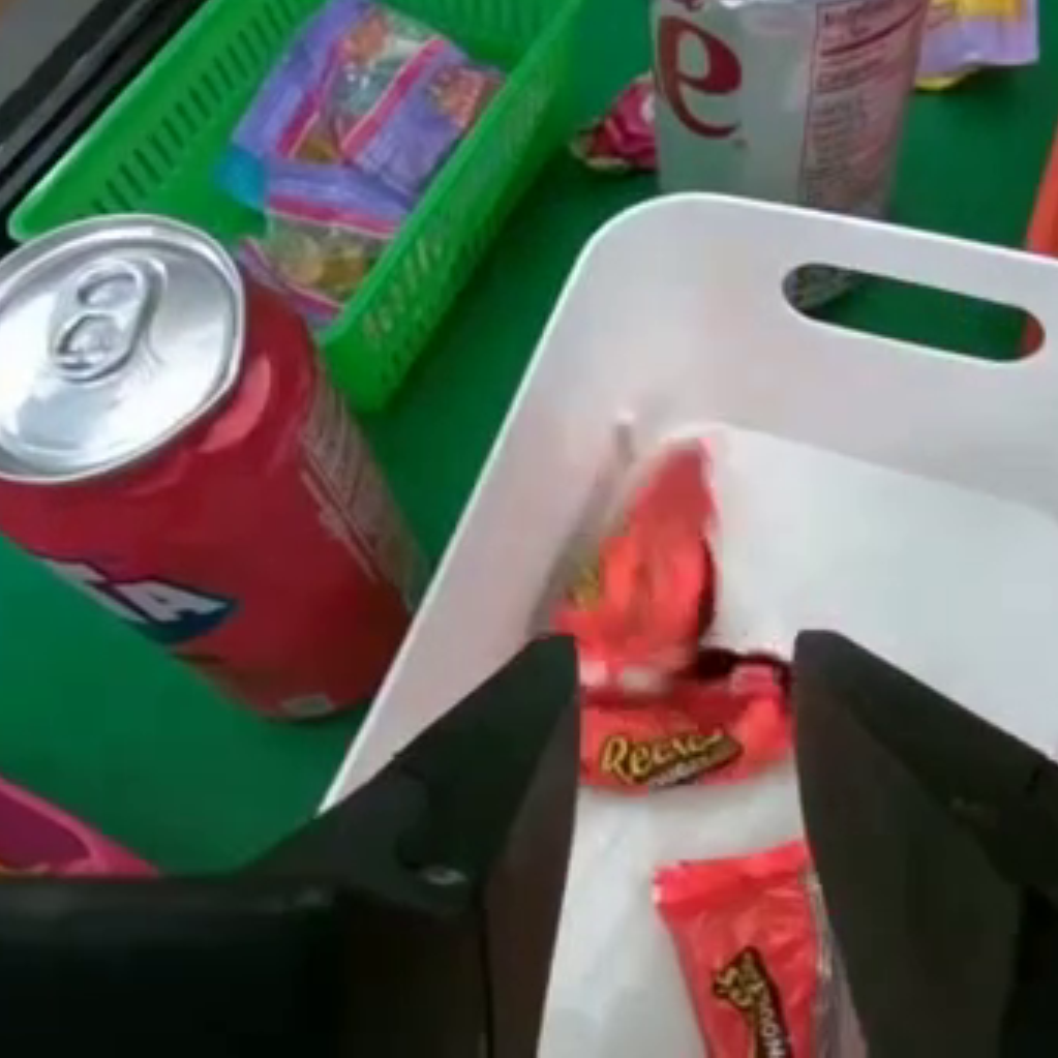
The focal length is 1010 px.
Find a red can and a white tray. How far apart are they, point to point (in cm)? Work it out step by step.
Red can: pixel (193, 451), depth ≈ 15.9 cm
White tray: pixel (919, 435), depth ≈ 25.4 cm
Gap across the image ≈ 15.0 cm
Depth gap = 25.4 − 15.9 = 9.5 cm
Distance = √(gap across the image² + depth gap²) = √(15.0² + 9.5²) = 17.8 cm
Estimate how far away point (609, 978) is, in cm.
21.8
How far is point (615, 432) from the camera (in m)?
0.26
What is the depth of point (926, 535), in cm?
26.1
